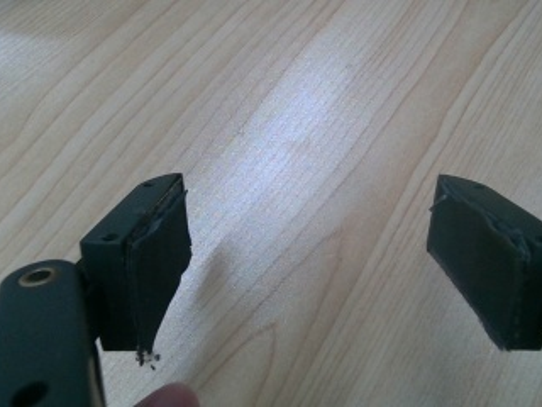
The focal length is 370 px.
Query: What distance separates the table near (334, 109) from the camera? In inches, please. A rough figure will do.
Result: I'd estimate 6 inches.
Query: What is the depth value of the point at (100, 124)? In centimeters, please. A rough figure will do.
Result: I'd estimate 15 centimeters.
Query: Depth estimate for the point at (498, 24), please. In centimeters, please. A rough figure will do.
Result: Close to 16 centimeters.
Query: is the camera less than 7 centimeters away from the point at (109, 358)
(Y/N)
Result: N
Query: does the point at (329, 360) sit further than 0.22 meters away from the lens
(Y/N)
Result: N
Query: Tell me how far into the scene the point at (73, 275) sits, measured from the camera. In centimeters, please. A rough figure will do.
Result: It's 7 centimeters away.
